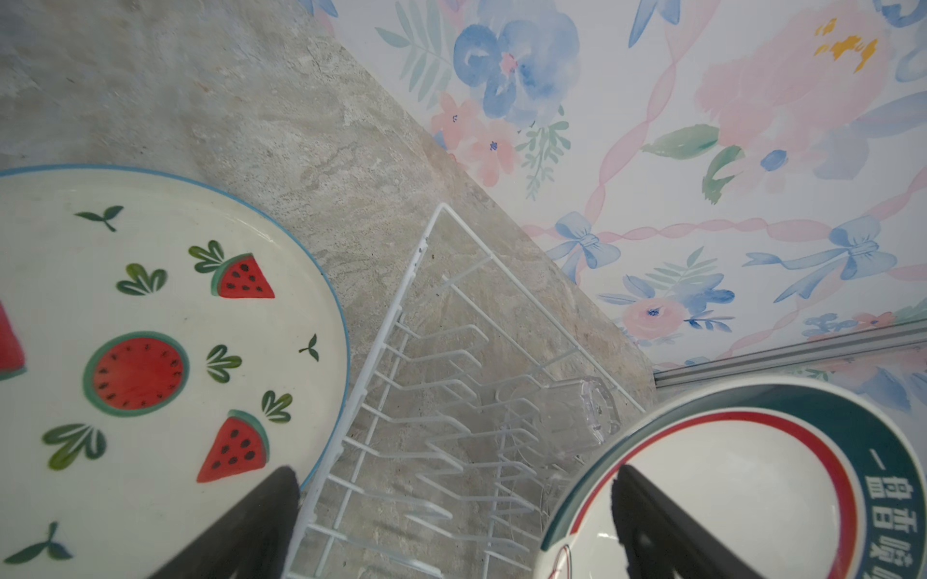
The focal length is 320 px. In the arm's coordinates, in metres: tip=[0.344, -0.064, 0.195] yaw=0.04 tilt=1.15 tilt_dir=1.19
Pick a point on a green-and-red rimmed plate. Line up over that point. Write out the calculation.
Green-and-red rimmed plate: at (726, 491)
Going straight down, the gripper lands at: (264, 492)
Gap right in the image ≈ 0.178 m
Gap up in the image ≈ -0.003 m
Image right, in the arm's axes = (cos(yaw), sin(yaw)) = (cos(0.04), sin(0.04)) = (0.999, 0.040)
Image up, in the arm's axes = (-sin(yaw), cos(yaw)) = (-0.040, 0.999)
Move = gap right × image right + gap up × image up = 0.178 × (0.999, 0.040) + (-0.003) × (-0.040, 0.999) = (0.178, 0.004) m
New position = tip + move = (0.344, -0.064) + (0.178, 0.004) = (0.522, -0.060) m
Length of the move = √(0.178² + 0.004²) = 0.178 m
Lined up before moving (within 0.02 m)? 0.178 ≥ 0.02, so no
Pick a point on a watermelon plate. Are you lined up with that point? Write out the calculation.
Watermelon plate: at (149, 351)
Going straight down, the gripper lands at: (264, 492)
Gap right in the image ≈ -0.082 m
Gap up in the image ≈ 0.063 m
Image right, in the arm's axes = (cos(yaw), sin(yaw)) = (cos(0.04), sin(0.04)) = (0.999, 0.040)
Image up, in the arm's axes = (-sin(yaw), cos(yaw)) = (-0.040, 0.999)
Move = gap right × image right + gap up × image up = -0.082 × (0.999, 0.040) + 0.063 × (-0.040, 0.999) = (-0.084, 0.060) m
New position = tip + move = (0.344, -0.064) + (-0.084, 0.060) = (0.260, -0.004) m
Length of the move = √((-0.084)² + 0.060²) = 0.103 m
Lined up (within 0.02 m)? 0.103 ≥ 0.02, so no
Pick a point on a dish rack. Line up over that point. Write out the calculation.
Dish rack: at (437, 281)
Going straight down, the gripper lands at: (264, 492)
Gap right in the image ≈ 0.136 m
Gap up in the image ≈ 0.206 m
Image right, in the arm's axes = (cos(yaw), sin(yaw)) = (cos(0.04), sin(0.04)) = (0.999, 0.040)
Image up, in the arm's axes = (-sin(yaw), cos(yaw)) = (-0.040, 0.999)
Move = gap right × image right + gap up × image up = 0.136 × (0.999, 0.040) + 0.206 × (-0.040, 0.999) = (0.128, 0.211) m
New position = tip + move = (0.344, -0.064) + (0.128, 0.211) = (0.472, 0.147) m
Length of the move = √(0.128² + 0.211²) = 0.247 m
Lined up before moving (within 0.02 m)? 0.247 ≥ 0.02, so no
